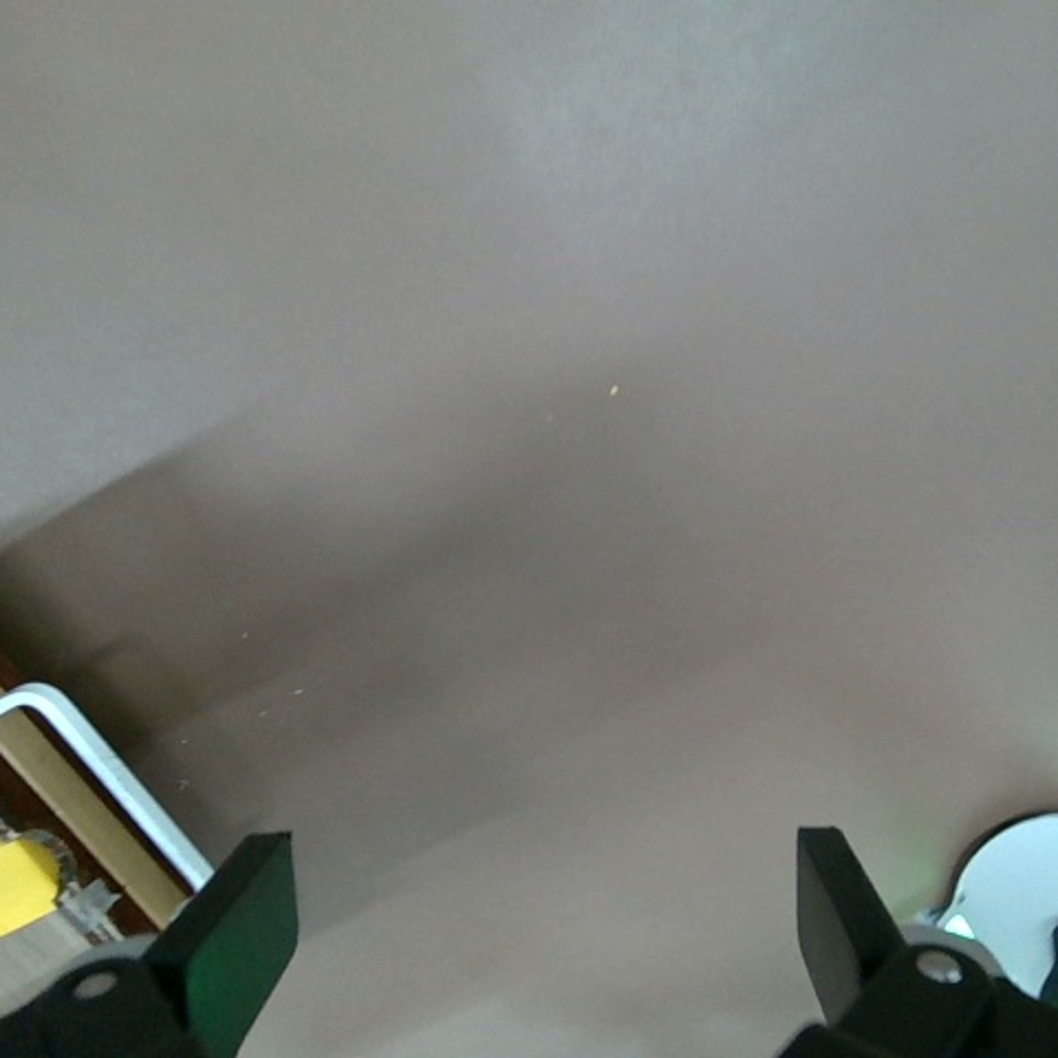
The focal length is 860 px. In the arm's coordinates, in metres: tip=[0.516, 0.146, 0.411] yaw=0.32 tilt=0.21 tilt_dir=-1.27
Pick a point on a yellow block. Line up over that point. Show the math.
Yellow block: at (3, 882)
Spot straight below the gripper: (580, 423)
Gap right in the picture ≈ -0.313 m
Gap up in the picture ≈ -0.210 m
Picture right, in the arm's axes = (cos(yaw), sin(yaw)) = (cos(0.32), sin(0.32)) = (0.949, 0.315)
Picture up, in the arm's axes = (-sin(yaw), cos(yaw)) = (-0.315, 0.949)
Move = gap right * picture right + gap up * picture up = -0.313 * (0.949, 0.315) + (-0.210) * (-0.315, 0.949) = (-0.231, -0.298) m
Target = tip + move = (0.516, 0.146) + (-0.231, -0.298) = (0.285, -0.152) m
Length of the move = sqrt((-0.231)^2 + (-0.298)^2) = 0.377 m
Lined up to begin with (within 0.02 m)? 0.377 >= 0.02, so no
